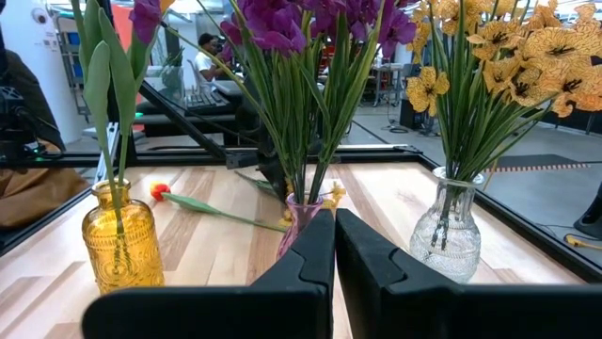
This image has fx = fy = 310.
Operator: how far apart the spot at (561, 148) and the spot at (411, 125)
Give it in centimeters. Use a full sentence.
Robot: The real-world distance between the spot at (561, 148) and the spot at (411, 125) is approximately 195.4 cm.
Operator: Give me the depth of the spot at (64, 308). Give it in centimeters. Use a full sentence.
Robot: From the viewpoint of this photo, the spot at (64, 308) is 31.6 cm away.
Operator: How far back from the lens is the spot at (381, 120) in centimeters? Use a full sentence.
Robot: Looking through the camera, the spot at (381, 120) is about 499.2 cm away.
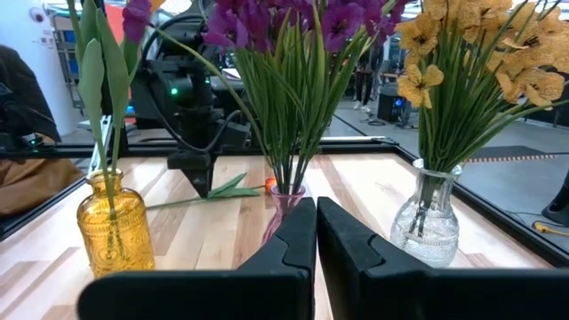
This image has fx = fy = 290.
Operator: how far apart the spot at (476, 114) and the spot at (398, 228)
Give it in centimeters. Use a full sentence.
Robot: The real-world distance between the spot at (476, 114) and the spot at (398, 228) is approximately 15.8 cm.
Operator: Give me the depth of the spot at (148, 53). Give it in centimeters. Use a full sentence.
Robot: From the viewpoint of this photo, the spot at (148, 53) is 38.8 cm away.
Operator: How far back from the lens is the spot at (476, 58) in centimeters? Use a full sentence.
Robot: Looking through the camera, the spot at (476, 58) is about 25.5 cm away.
